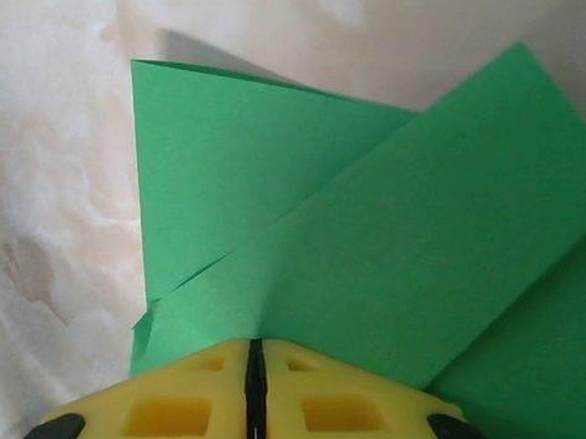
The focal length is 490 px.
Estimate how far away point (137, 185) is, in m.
0.111
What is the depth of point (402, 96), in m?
0.065
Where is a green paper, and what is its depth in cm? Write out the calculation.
Position in the image: (394, 266)
Edges: (318, 191), (446, 364)
Span in pixels = √((446 - 318)² + (364 - 191)²) = 215 px
Physical span ≈ 3.0 cm
Depth = focal length · physical span / span in pixels = 490 · 3.0 / 215 = 6.8 cm
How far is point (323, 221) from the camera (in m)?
0.074
